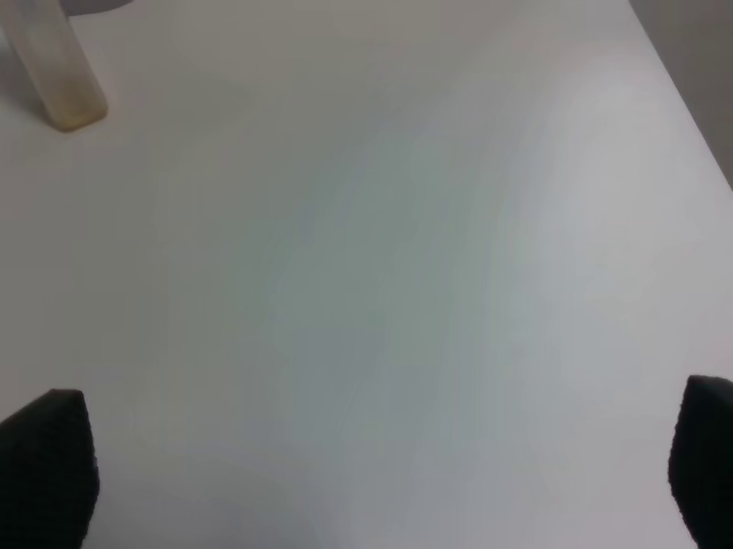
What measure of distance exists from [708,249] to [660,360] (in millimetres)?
106

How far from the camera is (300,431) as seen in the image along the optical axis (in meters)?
0.404

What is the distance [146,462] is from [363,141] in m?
0.295

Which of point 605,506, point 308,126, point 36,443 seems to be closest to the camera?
point 36,443

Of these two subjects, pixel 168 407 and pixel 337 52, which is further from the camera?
pixel 337 52

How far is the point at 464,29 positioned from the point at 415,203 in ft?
0.756

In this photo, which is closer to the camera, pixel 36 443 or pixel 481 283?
pixel 36 443

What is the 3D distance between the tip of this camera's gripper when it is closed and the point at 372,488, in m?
0.278

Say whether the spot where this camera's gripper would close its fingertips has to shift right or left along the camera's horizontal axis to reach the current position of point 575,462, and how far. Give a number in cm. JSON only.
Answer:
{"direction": "right", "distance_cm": 11.3}

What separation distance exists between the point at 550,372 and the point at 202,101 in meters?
0.360

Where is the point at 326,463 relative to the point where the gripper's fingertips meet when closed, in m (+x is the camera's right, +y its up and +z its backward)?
(-0.026, -0.076, -0.272)

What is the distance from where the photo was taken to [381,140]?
22.02 inches

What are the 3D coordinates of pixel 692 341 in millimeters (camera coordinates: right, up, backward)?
(204, -42, -445)

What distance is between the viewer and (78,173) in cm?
53.1

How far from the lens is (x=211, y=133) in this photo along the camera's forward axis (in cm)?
56.1

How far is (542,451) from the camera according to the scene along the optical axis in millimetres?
399

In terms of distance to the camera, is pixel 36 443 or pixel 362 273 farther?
pixel 362 273

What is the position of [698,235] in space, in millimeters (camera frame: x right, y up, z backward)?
(233, 29, -499)

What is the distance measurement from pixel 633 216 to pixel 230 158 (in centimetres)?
30.5

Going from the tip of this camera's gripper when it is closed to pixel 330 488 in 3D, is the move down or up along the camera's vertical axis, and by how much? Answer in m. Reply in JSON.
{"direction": "down", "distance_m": 0.087}

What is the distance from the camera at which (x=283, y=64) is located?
618 mm

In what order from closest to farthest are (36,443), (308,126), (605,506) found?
(36,443)
(605,506)
(308,126)

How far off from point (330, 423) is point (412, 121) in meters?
0.276

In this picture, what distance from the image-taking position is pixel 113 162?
53.9 centimetres

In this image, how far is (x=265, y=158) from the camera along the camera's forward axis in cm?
54.4

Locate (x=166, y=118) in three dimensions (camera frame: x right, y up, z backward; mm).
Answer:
(-165, 128, -573)

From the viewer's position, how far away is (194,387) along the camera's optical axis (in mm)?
421
